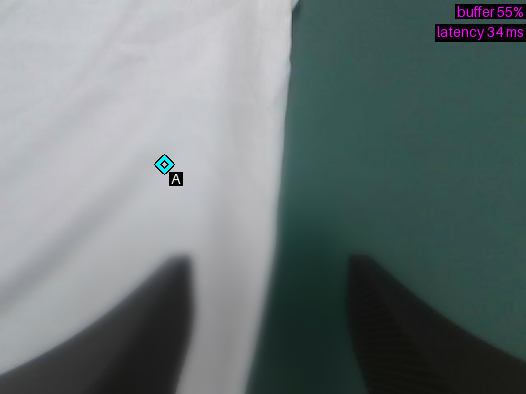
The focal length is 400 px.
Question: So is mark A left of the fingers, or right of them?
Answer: left

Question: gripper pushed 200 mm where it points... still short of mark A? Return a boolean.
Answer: False

